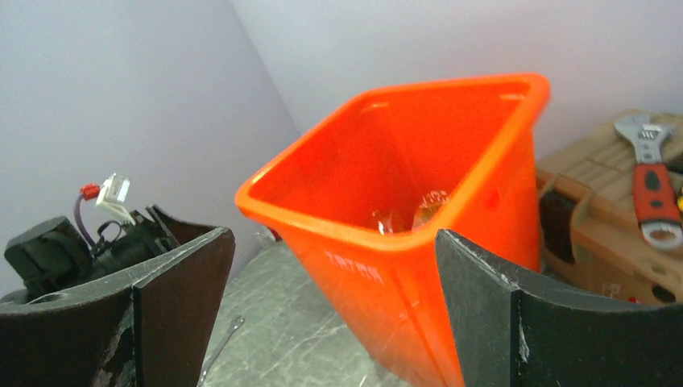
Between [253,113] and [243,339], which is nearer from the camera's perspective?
[243,339]

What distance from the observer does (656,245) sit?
349 mm

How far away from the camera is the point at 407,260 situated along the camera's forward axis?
0.26 m

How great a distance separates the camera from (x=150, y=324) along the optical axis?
8.7 cm

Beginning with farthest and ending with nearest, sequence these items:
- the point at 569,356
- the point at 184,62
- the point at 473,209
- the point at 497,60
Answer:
the point at 184,62 → the point at 497,60 → the point at 473,209 → the point at 569,356

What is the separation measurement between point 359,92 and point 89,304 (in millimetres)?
859

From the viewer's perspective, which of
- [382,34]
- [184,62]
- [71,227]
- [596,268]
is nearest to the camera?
[71,227]

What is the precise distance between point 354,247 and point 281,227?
4.19 inches

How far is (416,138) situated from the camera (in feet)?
1.82

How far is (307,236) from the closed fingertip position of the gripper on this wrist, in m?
0.19

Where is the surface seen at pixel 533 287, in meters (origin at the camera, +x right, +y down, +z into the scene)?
(0.044, 0.022, 0.082)

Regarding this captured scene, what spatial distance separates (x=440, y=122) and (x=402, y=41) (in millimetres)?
305

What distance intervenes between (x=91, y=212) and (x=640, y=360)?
34.76 inches

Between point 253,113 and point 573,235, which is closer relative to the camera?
point 573,235

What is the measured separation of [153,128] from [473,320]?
0.87 meters

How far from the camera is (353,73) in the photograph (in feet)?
2.80

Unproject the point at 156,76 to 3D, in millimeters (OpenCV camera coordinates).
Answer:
(-443, -268, 803)

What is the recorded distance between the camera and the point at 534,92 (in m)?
0.36

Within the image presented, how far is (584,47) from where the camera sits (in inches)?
21.54

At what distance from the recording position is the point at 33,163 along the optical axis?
65.1 centimetres

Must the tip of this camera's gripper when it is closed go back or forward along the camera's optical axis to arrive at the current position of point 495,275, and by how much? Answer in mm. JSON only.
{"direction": "back", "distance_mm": 58}

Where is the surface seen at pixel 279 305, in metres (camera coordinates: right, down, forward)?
(-0.159, 0.261, 0.806)

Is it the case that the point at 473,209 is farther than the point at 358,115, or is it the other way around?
the point at 358,115

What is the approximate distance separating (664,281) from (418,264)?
289 millimetres

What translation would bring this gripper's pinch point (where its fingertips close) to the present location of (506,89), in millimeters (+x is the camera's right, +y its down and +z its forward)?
(196, -141, 269)

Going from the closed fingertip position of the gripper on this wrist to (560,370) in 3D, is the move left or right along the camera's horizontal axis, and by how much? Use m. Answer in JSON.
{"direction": "right", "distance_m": 0.045}

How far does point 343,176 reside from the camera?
552 mm
